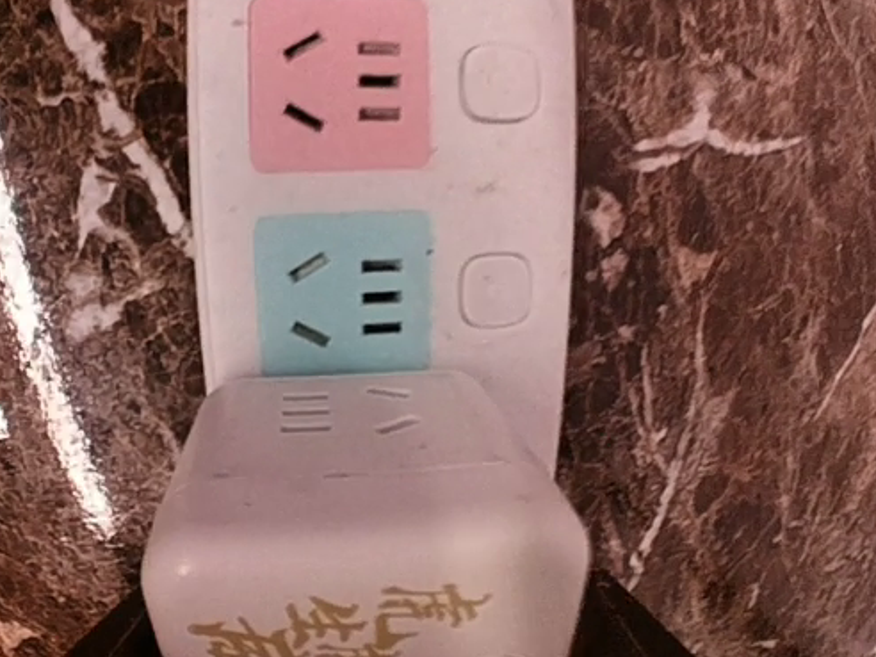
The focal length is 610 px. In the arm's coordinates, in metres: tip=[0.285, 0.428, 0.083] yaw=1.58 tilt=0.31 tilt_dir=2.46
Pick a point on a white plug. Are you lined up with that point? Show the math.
White plug: pixel (364, 547)
Where the gripper would land: (382, 601)
Gap right in the picture ≈ -0.006 m
Gap up in the picture ≈ 0.028 m
Picture right, in the arm's axes = (cos(yaw), sin(yaw)) = (cos(1.58), sin(1.58)) = (-0.009, 1.000)
Picture up, in the arm's axes = (-sin(yaw), cos(yaw)) = (-1.000, -0.009)
Move = gap right × picture right + gap up × picture up = -0.006 × (-0.009, 1.000) + 0.028 × (-1.000, -0.009) = (-0.028, -0.006) m
Goal = tip + move = (0.285, 0.428) + (-0.028, -0.006) = (0.257, 0.422) m
Distance to move = √((-0.028)² + (-0.006)²) = 0.029 m
Lined up (within 0.02 m)? 0.029 ≥ 0.02, so no
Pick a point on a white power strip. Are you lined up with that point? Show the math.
White power strip: pixel (383, 66)
Where the gripper would land: (382, 601)
Gap right in the picture ≈ 0.008 m
Gap up in the picture ≈ 0.089 m
Picture right, in the arm's axes = (cos(yaw), sin(yaw)) = (cos(1.58), sin(1.58)) = (-0.009, 1.000)
Picture up, in the arm's axes = (-sin(yaw), cos(yaw)) = (-1.000, -0.009)
Move = gap right × picture right + gap up × picture up = 0.008 × (-0.009, 1.000) + 0.089 × (-1.000, -0.009) = (-0.089, 0.007) m
Goal = tip + move = (0.285, 0.428) + (-0.089, 0.007) = (0.196, 0.435) m
Distance to move = √((-0.089)² + 0.007²) = 0.089 m
Lined up (within 0.02 m)? 0.089 ≥ 0.02, so no
